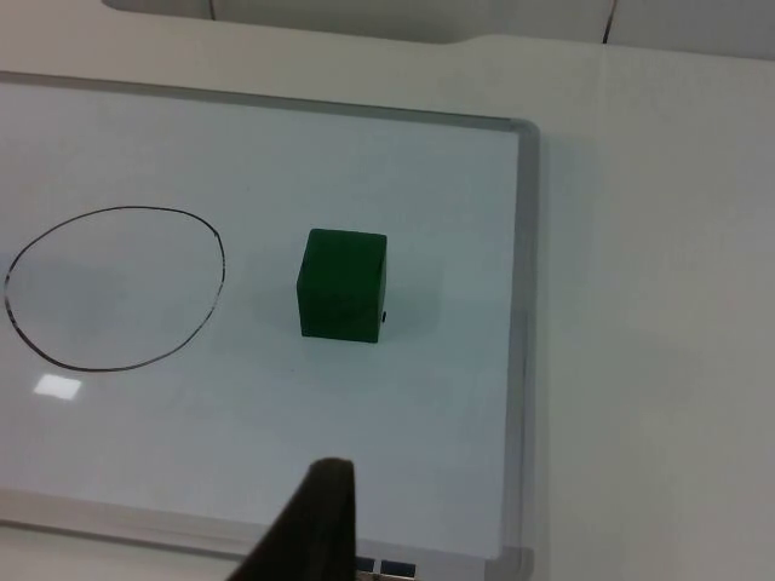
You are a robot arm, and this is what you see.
Question: Jaw opening for the green cube (millimeters)?
Answer: ~51 millimetres

Question: What's the z-distance of the green cube from the camera (millimeters)?
Answer: ~430 millimetres

